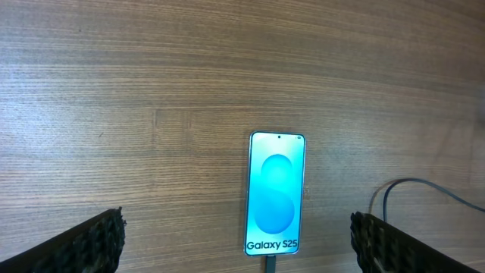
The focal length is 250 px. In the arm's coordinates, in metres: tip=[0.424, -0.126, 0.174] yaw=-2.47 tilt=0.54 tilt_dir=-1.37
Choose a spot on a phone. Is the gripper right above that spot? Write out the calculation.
Phone: at (276, 148)
Where the gripper would land: (198, 170)
Error right in the image ≈ 0.092 m
Error up in the image ≈ 0.026 m
Image right, in the arm's axes = (cos(yaw), sin(yaw)) = (cos(-2.47), sin(-2.47)) = (-0.783, -0.622)
Image up, in the arm's axes = (-sin(yaw), cos(yaw)) = (0.622, -0.783)
Move = error right × image right + error up × image up = 0.092 × (-0.783, -0.622) + 0.026 × (0.622, -0.783) = (-0.056, -0.078) m
New position = tip + move = (0.424, -0.126) + (-0.056, -0.078) = (0.368, -0.204) m
Length of the move = √((-0.056)² + (-0.078)²) = 0.096 m
Lined up (within 0.02 m)? 0.096 ≥ 0.02, so no
